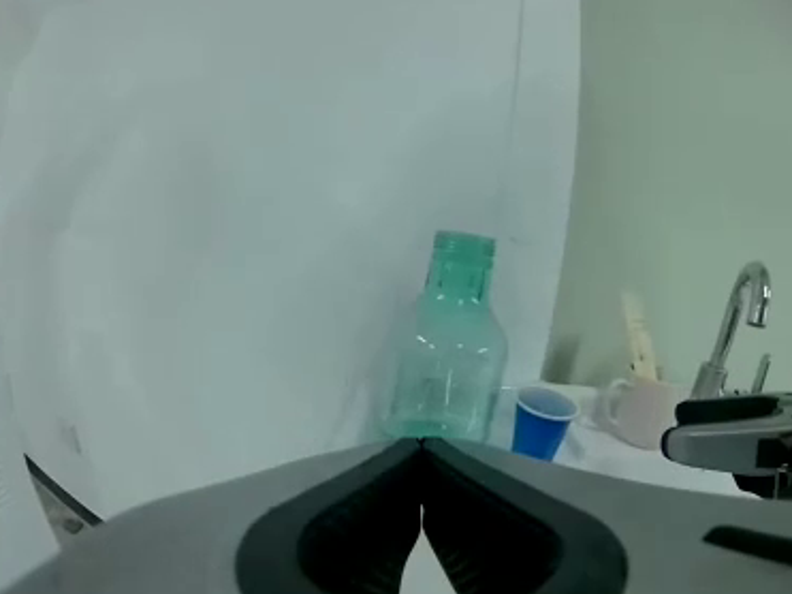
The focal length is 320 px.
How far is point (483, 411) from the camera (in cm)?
33.2
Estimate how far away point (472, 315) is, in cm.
30.8
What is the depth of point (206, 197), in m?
0.471
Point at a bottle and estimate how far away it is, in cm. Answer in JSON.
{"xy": [449, 342], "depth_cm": 30.6}
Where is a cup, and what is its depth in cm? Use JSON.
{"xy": [543, 424], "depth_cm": 31.9}
